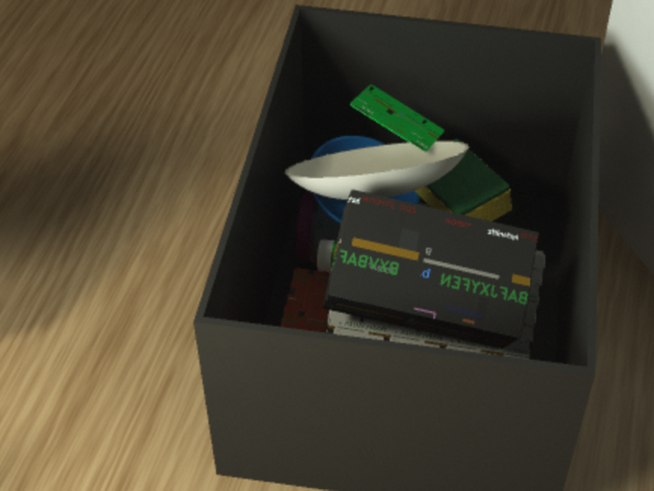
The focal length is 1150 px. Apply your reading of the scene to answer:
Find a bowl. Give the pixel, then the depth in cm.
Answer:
(378,162), 111.1 cm

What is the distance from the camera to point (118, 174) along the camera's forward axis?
4.225ft

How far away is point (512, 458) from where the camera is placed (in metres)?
0.934

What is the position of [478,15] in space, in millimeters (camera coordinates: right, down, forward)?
(196, -297, 1478)

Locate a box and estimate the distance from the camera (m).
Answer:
(431, 271), 0.937 m

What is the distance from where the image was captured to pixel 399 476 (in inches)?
38.75

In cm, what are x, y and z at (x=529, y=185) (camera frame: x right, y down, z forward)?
(22.1, -6.6, 124.9)

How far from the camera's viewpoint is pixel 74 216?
1.245 meters

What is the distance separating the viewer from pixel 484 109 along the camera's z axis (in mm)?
1180

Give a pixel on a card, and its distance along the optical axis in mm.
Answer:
(397,118), 1099 mm

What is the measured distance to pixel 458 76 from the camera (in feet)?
3.787

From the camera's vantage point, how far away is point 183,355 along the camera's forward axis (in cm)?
112.1

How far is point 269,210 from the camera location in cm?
109.9
